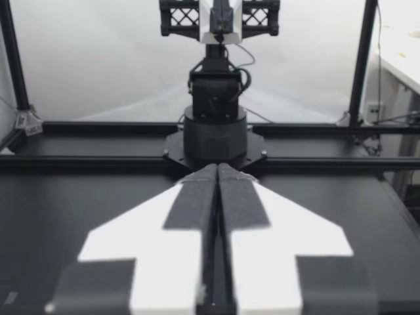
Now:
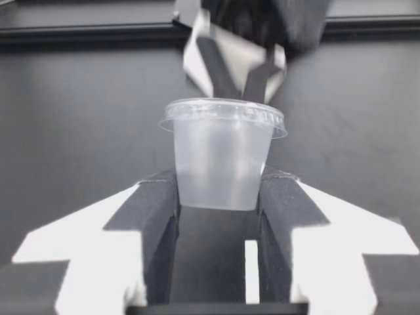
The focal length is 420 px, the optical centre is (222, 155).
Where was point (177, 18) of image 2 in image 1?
[166, 154]
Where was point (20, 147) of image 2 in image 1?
[56, 244]
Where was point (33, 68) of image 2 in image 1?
[60, 187]
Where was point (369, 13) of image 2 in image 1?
[301, 153]
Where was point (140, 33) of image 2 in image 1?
[139, 163]
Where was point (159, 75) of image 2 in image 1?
[153, 195]
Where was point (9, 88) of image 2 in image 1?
[44, 201]
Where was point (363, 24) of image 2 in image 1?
[295, 162]
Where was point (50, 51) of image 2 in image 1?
[72, 174]
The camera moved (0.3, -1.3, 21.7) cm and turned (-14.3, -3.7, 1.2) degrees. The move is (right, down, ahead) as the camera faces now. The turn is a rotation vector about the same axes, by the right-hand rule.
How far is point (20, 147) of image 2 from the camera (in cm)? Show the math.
Match in image 1: (56, 244)
Lens distortion: small
Corrected for the turn = (56, 244) rotated by (14.3, 3.7, -1.2) degrees = (91, 140)
Parallax in x = 91 − 20 = 71 px
Pixels from centre = 91 − 222 = -131 px
Depth = (focal length × move right − pixels from centre × move ahead) / parallax = (420 × 0.3 − (-131) × 21.7) / 71 = (126 − (-2842.7)) / 71 = 2968.7 / 71 = 41.8 cm
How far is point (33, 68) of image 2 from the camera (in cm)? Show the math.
Match in image 1: (60, 187)
Lens distortion: small
Corrected for the turn = (60, 187) rotated by (14.3, 3.7, -1.2) degrees = (89, 85)
Parallax in x = 89 − 33 = 56 px
Pixels from centre = 89 − 222 = -133 px
Depth = (focal length × move right − pixels from centre × move ahead) / parallax = (420 × 0.3 − (-133) × 21.7) / 56 = (126 − (-2886.1)) / 56 = 3012.1 / 56 = 53.8 cm
